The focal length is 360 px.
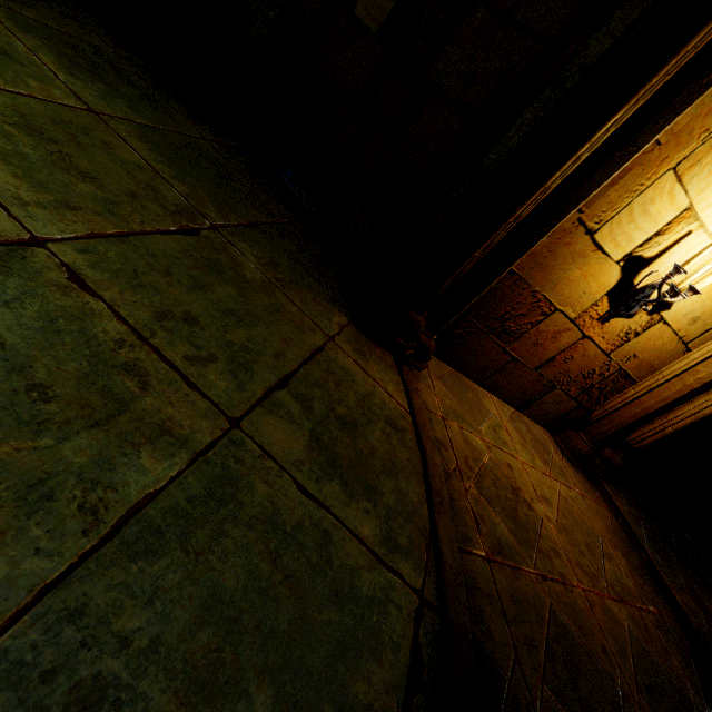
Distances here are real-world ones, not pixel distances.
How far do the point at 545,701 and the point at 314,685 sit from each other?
1.40 meters

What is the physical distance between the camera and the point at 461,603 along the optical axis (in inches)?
65.1

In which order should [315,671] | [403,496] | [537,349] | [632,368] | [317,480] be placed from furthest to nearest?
[632,368] → [537,349] → [403,496] → [317,480] → [315,671]

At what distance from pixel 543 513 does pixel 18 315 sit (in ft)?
12.0

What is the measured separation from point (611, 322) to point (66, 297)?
4.37 metres

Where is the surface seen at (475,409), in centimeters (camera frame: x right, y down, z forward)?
(121, 54, 359)

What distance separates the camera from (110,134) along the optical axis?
2391 mm

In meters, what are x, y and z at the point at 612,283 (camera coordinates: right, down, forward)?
(2.41, -0.68, 3.34)

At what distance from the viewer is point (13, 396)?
1080 mm

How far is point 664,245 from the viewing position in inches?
123

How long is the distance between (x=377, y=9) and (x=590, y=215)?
2892 millimetres

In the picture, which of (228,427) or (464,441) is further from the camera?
(464,441)

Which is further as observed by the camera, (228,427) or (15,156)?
(15,156)

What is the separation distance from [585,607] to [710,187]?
11.0ft

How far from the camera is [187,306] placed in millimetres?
1806

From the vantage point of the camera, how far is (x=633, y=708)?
2.14m

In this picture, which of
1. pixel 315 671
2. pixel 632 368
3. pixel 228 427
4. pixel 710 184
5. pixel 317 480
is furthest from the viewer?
pixel 632 368

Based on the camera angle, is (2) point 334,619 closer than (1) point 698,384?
Yes

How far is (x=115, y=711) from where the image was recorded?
32.1 inches

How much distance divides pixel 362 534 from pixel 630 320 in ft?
11.9

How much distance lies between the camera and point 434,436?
2703 mm

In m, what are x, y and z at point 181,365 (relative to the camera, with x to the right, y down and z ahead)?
(-0.76, 0.04, 1.55)

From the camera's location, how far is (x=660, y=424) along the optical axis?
4.27 m
